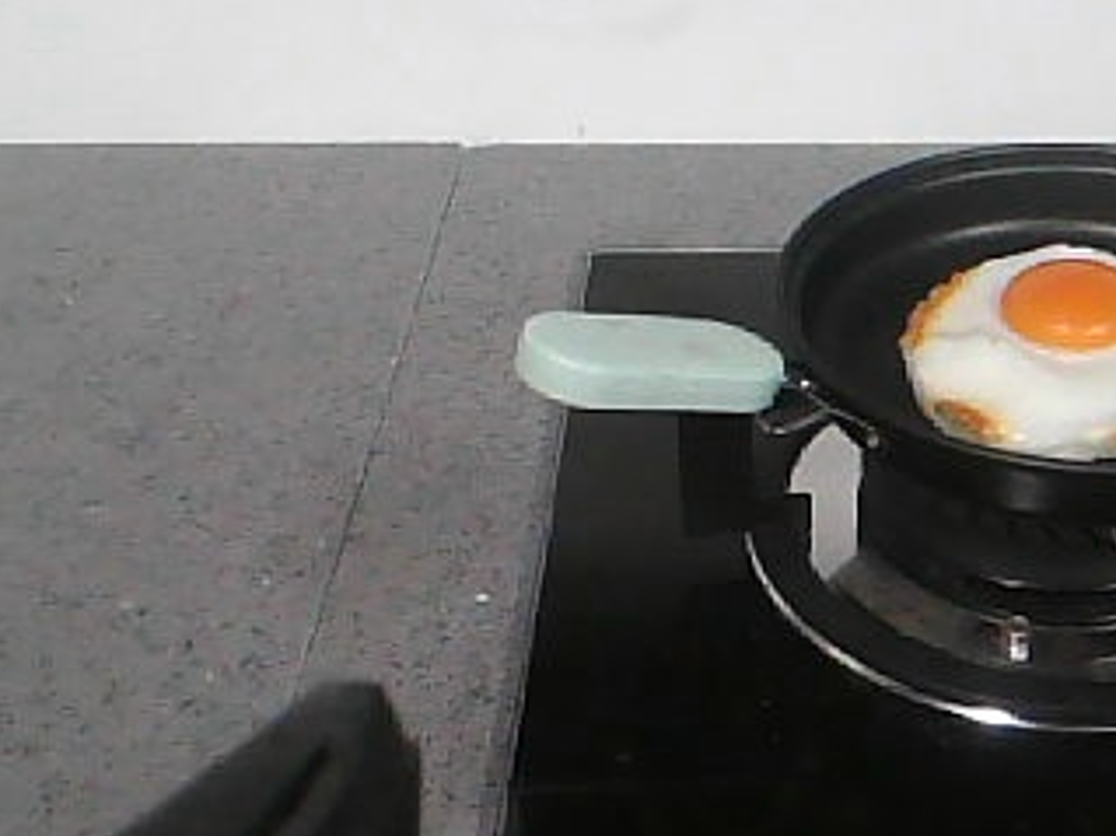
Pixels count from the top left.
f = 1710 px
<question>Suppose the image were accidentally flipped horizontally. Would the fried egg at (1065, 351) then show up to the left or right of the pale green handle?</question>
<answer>Left.</answer>
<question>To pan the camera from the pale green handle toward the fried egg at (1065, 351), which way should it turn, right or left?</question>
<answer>Right.</answer>
